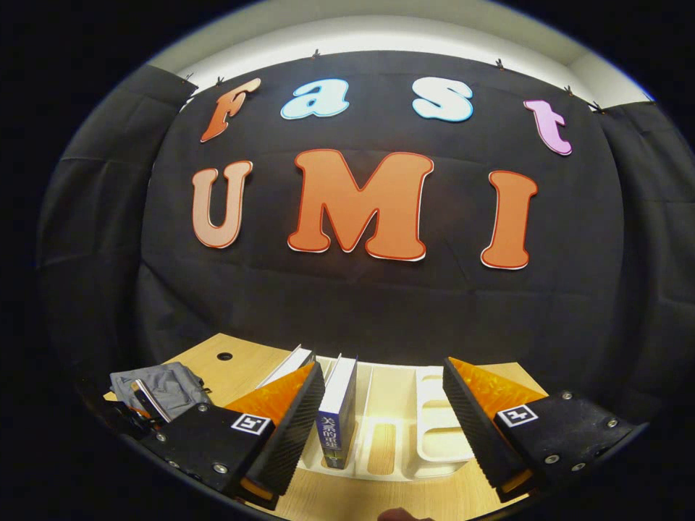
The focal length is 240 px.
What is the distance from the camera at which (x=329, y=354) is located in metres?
0.675

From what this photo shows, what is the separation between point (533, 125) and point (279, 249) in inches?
35.25

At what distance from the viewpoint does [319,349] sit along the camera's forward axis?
2.229 ft

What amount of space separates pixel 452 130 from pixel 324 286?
0.591 m

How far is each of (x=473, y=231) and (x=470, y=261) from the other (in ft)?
0.280

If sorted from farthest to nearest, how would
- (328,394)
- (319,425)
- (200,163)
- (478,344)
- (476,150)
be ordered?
(200,163)
(478,344)
(476,150)
(328,394)
(319,425)

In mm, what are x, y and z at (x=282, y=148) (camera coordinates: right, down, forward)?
(-195, -362, 580)

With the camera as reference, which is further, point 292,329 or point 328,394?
point 292,329

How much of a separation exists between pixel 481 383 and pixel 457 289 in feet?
1.633

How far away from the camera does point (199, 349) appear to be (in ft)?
2.073

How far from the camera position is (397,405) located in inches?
14.51

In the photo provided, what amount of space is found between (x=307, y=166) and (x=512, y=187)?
546mm

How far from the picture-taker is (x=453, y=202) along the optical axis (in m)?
0.504

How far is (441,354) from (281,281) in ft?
1.728

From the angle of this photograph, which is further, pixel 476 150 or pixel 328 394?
pixel 476 150

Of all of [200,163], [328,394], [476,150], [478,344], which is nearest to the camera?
[328,394]

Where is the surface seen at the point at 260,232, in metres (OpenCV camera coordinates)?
(-0.250, -0.091, 0.633)

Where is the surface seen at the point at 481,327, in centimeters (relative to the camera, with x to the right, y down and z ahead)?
(37.5, 21.5, 55.1)

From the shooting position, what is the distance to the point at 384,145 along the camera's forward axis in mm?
518

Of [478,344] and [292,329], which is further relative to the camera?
[292,329]

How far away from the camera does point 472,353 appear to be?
0.575 meters

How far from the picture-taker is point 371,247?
0.561m

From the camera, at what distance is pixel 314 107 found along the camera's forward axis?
0.546 m
